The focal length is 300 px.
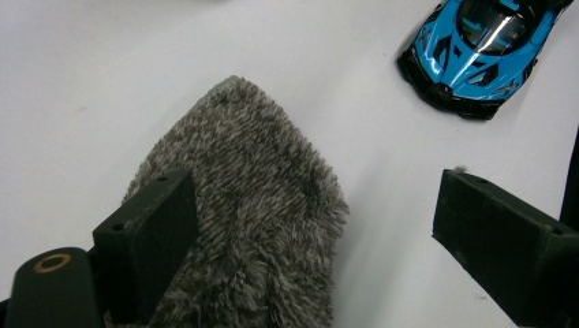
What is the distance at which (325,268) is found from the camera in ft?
0.423

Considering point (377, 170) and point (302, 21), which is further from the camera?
point (302, 21)

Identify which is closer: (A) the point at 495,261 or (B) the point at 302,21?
(A) the point at 495,261

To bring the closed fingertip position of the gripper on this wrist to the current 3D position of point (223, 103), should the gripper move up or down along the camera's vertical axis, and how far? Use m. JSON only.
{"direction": "up", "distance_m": 0.039}

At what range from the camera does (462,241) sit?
0.082 m

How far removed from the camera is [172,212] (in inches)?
3.14

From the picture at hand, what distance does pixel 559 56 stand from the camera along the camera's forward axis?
0.677 ft

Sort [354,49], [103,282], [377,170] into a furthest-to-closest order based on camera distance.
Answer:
[354,49] > [377,170] > [103,282]

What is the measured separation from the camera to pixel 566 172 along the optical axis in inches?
6.79

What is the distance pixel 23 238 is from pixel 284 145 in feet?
0.432

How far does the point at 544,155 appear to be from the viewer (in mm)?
176

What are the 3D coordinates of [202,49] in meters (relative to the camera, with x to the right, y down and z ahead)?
(-0.055, -0.072, 0.187)

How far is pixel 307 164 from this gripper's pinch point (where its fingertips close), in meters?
0.034

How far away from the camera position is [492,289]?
0.071 meters

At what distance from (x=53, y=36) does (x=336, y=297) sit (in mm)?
226

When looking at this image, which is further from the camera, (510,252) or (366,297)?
(366,297)

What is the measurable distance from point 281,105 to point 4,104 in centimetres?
15.4

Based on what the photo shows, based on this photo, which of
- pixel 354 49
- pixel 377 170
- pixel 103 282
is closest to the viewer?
pixel 103 282

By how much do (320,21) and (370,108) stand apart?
7.4cm

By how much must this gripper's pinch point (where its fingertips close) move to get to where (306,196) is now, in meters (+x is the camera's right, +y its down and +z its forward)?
(-0.001, 0.008, 0.033)

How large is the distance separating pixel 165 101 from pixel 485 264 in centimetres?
16.7

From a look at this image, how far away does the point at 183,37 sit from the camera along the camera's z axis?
0.623 feet

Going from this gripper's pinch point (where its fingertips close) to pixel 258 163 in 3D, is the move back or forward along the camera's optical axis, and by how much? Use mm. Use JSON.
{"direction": "forward", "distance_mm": 37}

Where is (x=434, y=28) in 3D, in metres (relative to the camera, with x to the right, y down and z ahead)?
(0.088, -0.082, 0.178)

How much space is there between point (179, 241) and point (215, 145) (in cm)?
6.5

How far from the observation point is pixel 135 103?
17.0 centimetres

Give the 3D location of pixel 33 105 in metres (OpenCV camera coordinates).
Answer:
(-0.144, -0.033, 0.165)
